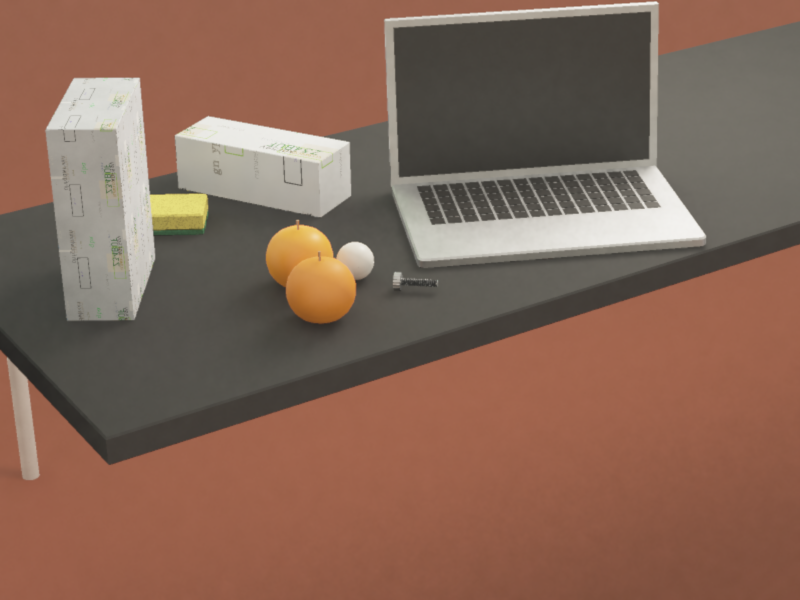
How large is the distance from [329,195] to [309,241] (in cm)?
21.6

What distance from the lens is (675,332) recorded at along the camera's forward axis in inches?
137.05

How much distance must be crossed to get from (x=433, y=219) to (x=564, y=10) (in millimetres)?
291

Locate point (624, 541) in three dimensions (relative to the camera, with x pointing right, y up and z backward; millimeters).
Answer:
(352, -379, -2850)

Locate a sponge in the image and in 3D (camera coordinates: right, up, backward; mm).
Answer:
[179,214], at (-247, 96, -2030)

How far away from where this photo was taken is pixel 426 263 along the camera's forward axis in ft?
6.379

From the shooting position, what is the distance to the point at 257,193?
210.6cm

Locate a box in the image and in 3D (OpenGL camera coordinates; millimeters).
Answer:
(263, 166), at (-157, 153, -2086)

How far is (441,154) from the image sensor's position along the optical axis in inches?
83.62

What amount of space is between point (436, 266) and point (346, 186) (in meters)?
0.219

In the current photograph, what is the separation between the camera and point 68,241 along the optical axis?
71.44 inches

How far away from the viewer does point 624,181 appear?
6.960ft

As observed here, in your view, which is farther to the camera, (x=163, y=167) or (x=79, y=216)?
(x=163, y=167)

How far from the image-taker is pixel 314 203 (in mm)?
2072

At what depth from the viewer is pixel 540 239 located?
198.2 cm

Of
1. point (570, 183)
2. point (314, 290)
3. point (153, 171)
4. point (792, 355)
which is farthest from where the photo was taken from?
point (153, 171)

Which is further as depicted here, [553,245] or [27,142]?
[27,142]

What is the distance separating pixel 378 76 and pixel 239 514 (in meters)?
2.122

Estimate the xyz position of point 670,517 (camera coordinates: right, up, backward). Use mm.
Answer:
(433, -348, -2908)
